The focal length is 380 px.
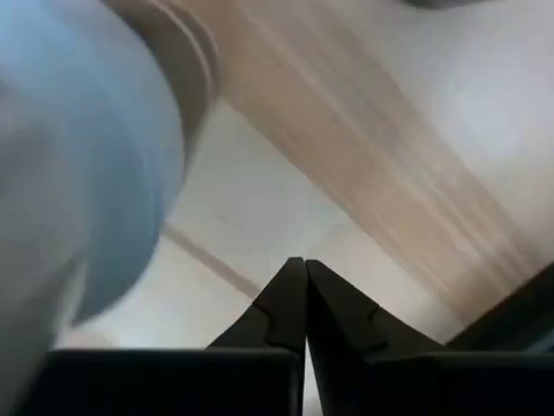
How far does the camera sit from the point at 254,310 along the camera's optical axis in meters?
0.072

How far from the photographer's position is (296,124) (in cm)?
10.6

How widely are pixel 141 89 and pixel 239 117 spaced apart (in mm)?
26

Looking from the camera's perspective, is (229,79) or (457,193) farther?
(457,193)

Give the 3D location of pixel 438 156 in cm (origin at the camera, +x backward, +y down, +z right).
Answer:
(-11.6, -1.6, 4.9)

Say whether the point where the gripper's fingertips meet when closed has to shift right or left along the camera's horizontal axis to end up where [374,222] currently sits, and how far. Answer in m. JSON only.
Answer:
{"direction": "right", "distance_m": 0.023}

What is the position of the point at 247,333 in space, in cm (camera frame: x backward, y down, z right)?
(-6.3, 2.1, -0.5)

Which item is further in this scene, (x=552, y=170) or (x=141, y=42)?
(x=552, y=170)

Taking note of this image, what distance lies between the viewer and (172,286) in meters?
0.123

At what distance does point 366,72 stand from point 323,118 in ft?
0.055

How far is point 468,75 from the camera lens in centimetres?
10.6

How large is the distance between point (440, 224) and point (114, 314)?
11.4 centimetres

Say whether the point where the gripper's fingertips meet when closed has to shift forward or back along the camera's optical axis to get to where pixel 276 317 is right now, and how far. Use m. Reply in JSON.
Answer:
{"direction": "back", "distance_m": 0.040}

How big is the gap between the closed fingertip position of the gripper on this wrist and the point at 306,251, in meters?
0.015

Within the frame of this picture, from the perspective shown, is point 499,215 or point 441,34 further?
point 499,215

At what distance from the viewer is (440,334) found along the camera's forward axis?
0.147m

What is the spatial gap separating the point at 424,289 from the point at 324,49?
0.090 m

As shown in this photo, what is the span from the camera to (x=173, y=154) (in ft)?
0.339

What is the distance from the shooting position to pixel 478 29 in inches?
4.00

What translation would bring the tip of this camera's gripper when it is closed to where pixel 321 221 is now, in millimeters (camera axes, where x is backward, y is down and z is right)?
(-11, -15, 5)

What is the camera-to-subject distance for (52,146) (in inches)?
3.70

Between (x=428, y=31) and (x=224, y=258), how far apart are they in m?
0.088

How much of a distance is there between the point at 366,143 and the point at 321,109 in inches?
0.69

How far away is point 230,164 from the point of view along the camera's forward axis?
4.28 inches

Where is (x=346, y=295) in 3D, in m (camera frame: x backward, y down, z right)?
(-0.081, 0.019, 0.015)
